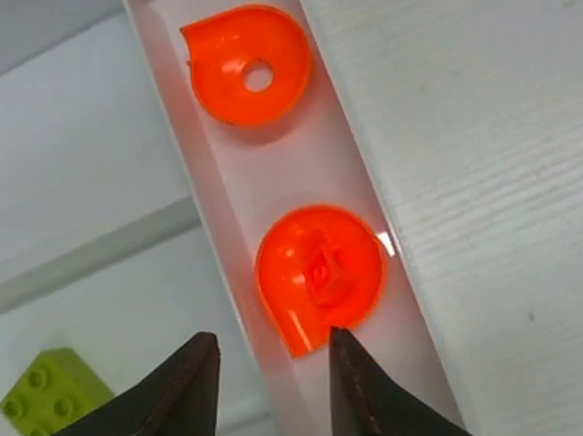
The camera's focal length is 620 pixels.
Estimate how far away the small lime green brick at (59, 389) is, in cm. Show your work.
Actual span ~ 3.5 cm
Opposite edges: (18, 428), (87, 365)
Span in pixels = sqrt((87 - 18)**2 + (428 - 365)**2) = 93 px
Distance from the camera = focal length * actual span / span in pixels = 620 * 3.5 / 93 = 23.3 cm
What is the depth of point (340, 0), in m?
0.247
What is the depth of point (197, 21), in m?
0.258
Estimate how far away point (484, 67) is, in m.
0.233
